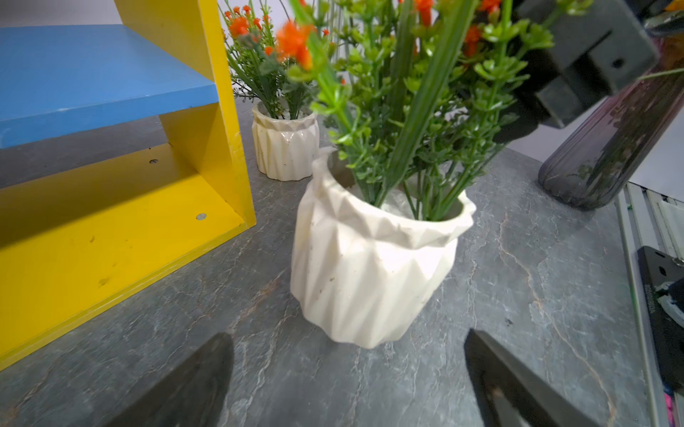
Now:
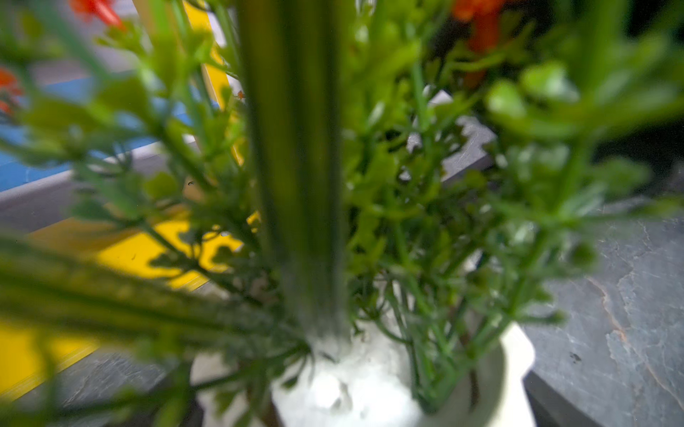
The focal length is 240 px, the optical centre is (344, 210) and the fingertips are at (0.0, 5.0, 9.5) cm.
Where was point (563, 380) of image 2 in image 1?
[500, 339]
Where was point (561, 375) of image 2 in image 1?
[499, 336]
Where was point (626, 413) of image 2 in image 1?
[540, 358]
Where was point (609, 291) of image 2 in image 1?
[531, 272]
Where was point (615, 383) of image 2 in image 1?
[533, 338]
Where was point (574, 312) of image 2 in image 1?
[508, 288]
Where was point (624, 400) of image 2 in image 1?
[539, 349]
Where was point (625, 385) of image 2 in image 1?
[540, 339]
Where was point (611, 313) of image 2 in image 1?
[532, 288]
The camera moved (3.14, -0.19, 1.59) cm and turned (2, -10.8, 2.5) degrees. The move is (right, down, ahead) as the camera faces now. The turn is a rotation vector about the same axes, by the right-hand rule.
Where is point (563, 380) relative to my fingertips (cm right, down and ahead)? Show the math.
Same point in image 1: (500, 339)
Lens distortion: small
Corrected for the turn = (500, 339) rotated by (-2, 10.8, -2.5) degrees = (586, 363)
Parallax in x = 586 - 563 = 23 px
Pixels from centre = 586 - 344 = 242 px
Depth = (focal length × move right - pixels from centre × move ahead) / parallax = (240 × 3.14 - 242 × 1.59) / 23 = (753.6 - 384.78) / 23 = 368.82 / 23 = 16.0 cm
Right of the camera ≈ 14.7 cm
Down from the camera ≈ 10.7 cm
From the fingertips = (right, down, depth) - fingertips = (14.7, 10.7, 16.0) - (0.0, 5.0, 9.5) = (14.7, 5.7, 6.5) cm
If I closed now, would that point be between the fingertips? no
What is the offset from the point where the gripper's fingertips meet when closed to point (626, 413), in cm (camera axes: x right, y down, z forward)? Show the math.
Same point in image 1: (540, 358)
Lens distortion: small
Corrected for the turn = (540, 358) rotated by (-2, 10.8, -2.5) degrees = (646, 391)
Parallax in y = 391 - 413 = -22 px
Pixels from centre = 391 - 210 = 181 px
Depth = (focal length × move down - pixels from centre × move ahead) / parallax = (240 × (-0.19) - 181 × 1.59) / (-22) = (-45.6 - 287.79) / (-22) = -333.39 / (-22) = 15.2 cm
Right of the camera ≈ 18.0 cm
Down from the camera ≈ 12.1 cm
From the fingertips = (right, down, depth) - fingertips = (18.0, 12.1, 15.2) - (0.0, 5.0, 9.5) = (18.0, 7.1, 5.7) cm
If I closed now, would that point be between the fingertips? no
